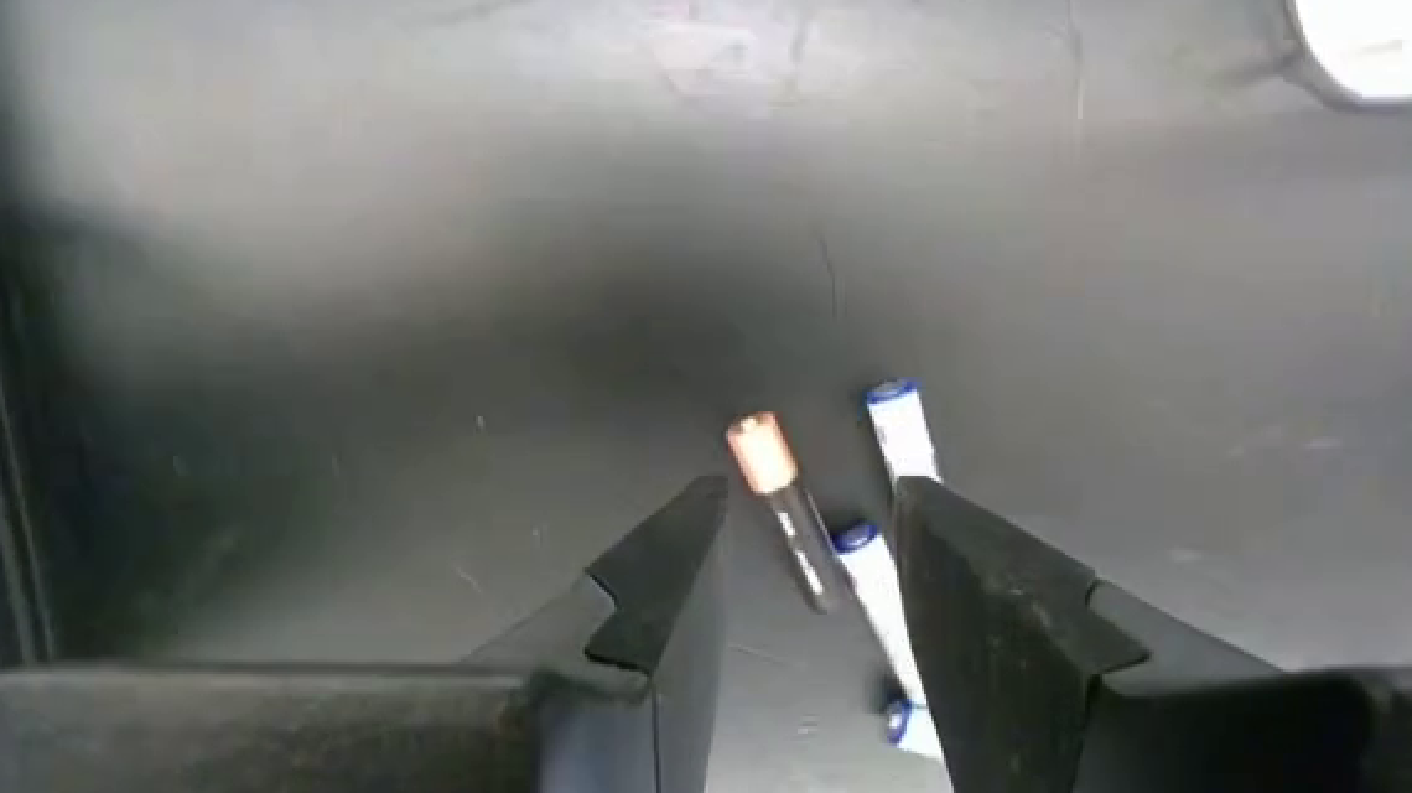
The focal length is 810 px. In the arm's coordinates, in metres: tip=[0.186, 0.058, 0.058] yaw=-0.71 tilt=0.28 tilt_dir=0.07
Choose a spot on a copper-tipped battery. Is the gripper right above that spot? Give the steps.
Copper-tipped battery: at (759, 444)
Going straight down, the gripper lands at: (736, 434)
Error right in the picture ≈ 0.005 m
Error up in the picture ≈ -0.002 m
Picture right, in the arm's axes = (cos(yaw), sin(yaw)) = (cos(-0.71), sin(-0.71)) = (0.758, -0.652)
Picture up, in the arm's axes = (-sin(yaw), cos(yaw)) = (0.652, 0.758)
Move = error right × picture right + error up × picture up = 0.005 × (0.758, -0.652) + (-0.002) × (0.652, 0.758) = (0.002, -0.005) m
Goal = tip + move = (0.186, 0.058) + (0.002, -0.005) = (0.188, 0.053) m
Distance to move = √(0.002² + (-0.005)²) = 0.005 m
Lined up (within 0.02 m)? 0.005 < 0.02, so yes
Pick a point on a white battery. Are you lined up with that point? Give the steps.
White battery: at (858, 543)
Going straight down, the gripper lands at: (736, 434)
Error right in the picture ≈ 0.027 m
Error up in the picture ≈ -0.025 m
Picture right, in the arm's axes = (cos(yaw), sin(yaw)) = (cos(-0.71), sin(-0.71)) = (0.758, -0.652)
Picture up, in the arm's axes = (-sin(yaw), cos(yaw)) = (0.652, 0.758)
Move = error right × picture right + error up × picture up = 0.027 × (0.758, -0.652) + (-0.025) × (0.652, 0.758) = (0.004, -0.037) m
Goal = tip + move = (0.186, 0.058) + (0.004, -0.037) = (0.190, 0.021) m
Distance to move = √(0.004² + (-0.037)²) = 0.037 m
Lined up (within 0.02 m)? 0.037 ≥ 0.02, so no
